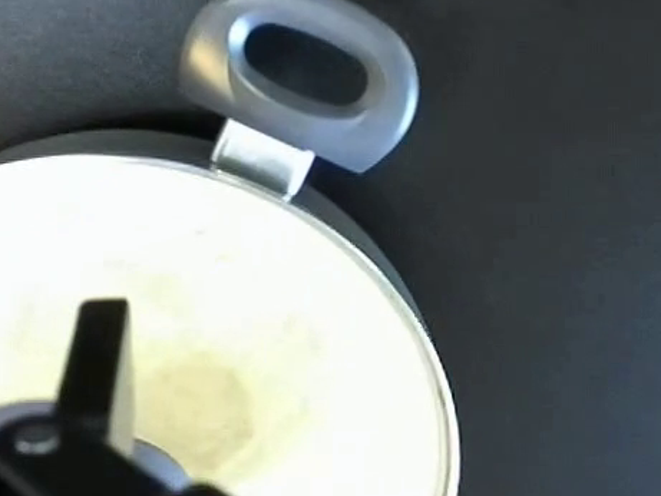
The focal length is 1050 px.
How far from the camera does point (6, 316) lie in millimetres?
401

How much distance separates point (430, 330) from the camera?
48.1 centimetres

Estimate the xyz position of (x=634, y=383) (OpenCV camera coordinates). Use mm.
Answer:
(137, 62, 497)

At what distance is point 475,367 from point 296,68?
0.18m

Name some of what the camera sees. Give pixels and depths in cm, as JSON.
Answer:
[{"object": "lid", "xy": [189, 293], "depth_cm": 40.3}]

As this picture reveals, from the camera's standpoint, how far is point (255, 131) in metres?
0.38

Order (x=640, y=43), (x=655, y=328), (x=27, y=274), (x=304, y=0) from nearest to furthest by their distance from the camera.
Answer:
(x=304, y=0)
(x=27, y=274)
(x=640, y=43)
(x=655, y=328)

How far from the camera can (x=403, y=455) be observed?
420mm

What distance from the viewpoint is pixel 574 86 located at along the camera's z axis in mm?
443

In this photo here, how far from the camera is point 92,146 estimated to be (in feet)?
1.25

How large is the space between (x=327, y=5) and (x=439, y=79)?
0.10 meters

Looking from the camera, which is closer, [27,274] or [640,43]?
[27,274]

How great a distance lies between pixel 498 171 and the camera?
0.45 meters

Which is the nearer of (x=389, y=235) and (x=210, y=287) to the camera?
(x=210, y=287)

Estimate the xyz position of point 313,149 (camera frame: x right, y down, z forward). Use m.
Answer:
(-0.007, -0.035, 0.373)

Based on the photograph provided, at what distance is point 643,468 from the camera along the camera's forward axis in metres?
0.51

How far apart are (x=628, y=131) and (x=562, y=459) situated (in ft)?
0.52

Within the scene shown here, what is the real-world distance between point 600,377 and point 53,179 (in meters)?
0.27
